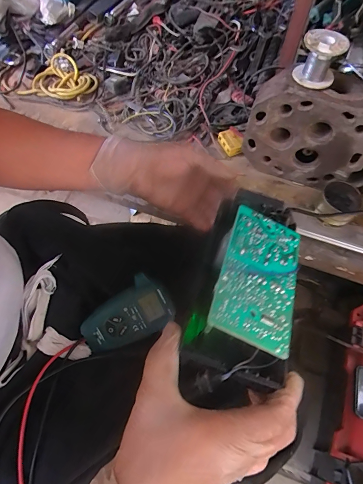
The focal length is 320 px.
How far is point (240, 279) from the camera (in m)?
0.25
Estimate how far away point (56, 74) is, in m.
0.65
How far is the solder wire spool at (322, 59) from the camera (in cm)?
42.2
